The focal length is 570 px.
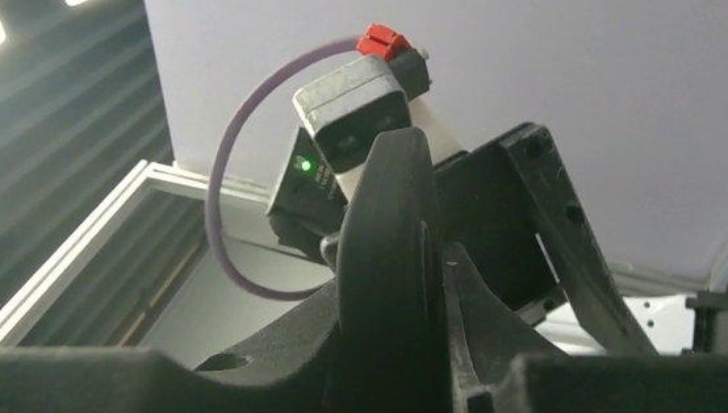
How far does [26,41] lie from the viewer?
2333 millimetres

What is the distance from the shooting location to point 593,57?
64.3cm

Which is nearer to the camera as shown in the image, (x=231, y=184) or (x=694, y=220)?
(x=694, y=220)

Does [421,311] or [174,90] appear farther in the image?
[174,90]

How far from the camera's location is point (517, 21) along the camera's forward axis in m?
0.643

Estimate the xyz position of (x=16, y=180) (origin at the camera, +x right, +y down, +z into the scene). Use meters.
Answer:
(-1.347, -0.105, 2.400)

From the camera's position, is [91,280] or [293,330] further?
[91,280]

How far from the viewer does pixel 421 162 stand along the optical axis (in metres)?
0.121

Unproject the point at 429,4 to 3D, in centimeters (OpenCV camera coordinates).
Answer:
(7.9, -24.2, 66.7)

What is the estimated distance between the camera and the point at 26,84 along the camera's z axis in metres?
2.365

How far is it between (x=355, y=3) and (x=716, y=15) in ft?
1.364

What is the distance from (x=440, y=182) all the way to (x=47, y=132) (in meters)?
2.619

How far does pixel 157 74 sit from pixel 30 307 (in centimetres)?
242.2

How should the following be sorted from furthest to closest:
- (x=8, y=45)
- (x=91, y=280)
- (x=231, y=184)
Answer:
(x=91, y=280), (x=8, y=45), (x=231, y=184)

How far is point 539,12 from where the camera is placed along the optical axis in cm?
62.7

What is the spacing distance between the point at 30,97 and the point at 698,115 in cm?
246.0

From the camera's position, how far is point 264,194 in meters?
0.952

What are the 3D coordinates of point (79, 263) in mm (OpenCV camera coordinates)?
(-401, 80, 872)

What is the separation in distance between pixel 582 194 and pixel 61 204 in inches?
95.95

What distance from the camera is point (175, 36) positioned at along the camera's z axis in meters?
0.828

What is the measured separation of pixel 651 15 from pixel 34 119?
245.0 cm

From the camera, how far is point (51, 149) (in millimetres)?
2526

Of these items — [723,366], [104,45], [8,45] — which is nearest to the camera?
[723,366]
